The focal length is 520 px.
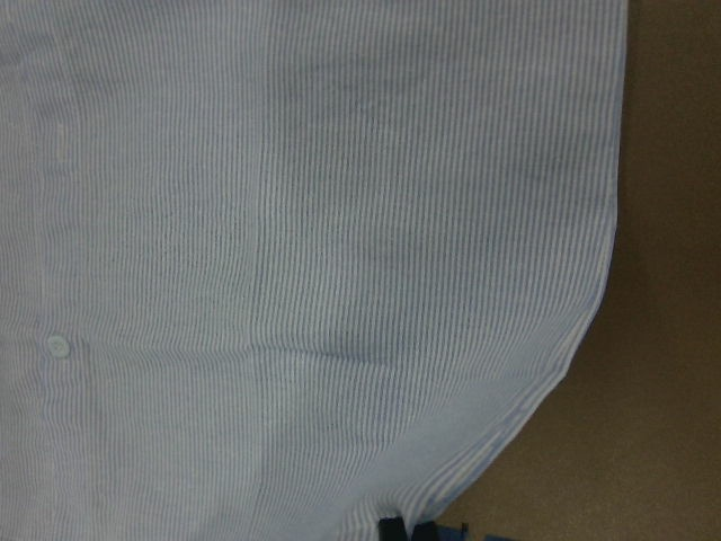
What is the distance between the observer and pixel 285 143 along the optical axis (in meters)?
0.239

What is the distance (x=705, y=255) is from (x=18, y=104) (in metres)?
0.331

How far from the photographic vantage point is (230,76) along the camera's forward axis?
24.0cm

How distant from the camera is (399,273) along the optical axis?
234mm

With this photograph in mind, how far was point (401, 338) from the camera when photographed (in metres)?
0.236

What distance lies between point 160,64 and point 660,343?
255 millimetres

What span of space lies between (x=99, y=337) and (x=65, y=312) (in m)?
0.024

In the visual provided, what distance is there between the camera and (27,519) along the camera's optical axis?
12.14 inches

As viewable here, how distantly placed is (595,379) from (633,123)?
0.349 ft

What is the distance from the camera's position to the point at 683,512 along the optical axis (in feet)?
0.719

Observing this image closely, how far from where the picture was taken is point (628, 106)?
20.8 centimetres

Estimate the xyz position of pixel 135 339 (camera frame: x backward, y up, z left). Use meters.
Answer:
(-0.271, -0.037, 0.118)

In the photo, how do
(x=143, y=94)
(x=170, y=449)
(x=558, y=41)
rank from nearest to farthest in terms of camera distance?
1. (x=558, y=41)
2. (x=143, y=94)
3. (x=170, y=449)

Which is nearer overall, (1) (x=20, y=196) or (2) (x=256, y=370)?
(2) (x=256, y=370)

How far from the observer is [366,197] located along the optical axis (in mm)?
234

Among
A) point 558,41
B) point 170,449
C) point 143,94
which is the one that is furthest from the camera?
point 170,449

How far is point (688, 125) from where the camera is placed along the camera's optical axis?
20.3cm

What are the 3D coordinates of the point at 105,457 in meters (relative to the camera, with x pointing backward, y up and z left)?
(-0.288, -0.104, 0.142)

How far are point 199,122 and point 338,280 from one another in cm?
10.0

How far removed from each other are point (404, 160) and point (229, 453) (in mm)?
170

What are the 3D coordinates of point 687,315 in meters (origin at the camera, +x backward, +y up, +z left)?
(-0.210, -0.019, -0.132)

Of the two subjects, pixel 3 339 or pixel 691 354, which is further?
pixel 3 339

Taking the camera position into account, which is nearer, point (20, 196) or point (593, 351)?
point (593, 351)
